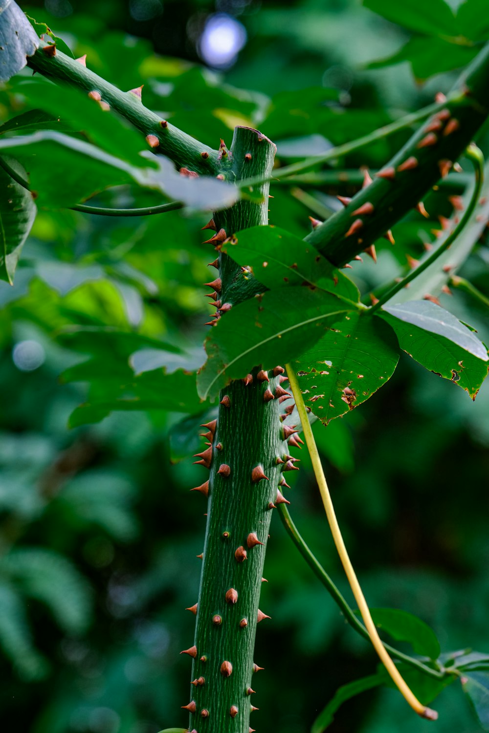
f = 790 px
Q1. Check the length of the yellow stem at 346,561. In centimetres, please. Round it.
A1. approx. 19 cm

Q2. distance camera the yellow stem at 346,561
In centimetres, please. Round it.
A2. approx. 40 cm

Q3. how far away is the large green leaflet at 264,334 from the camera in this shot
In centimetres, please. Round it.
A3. approx. 38 cm

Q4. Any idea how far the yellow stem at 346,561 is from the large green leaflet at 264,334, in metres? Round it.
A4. approx. 0.13 m

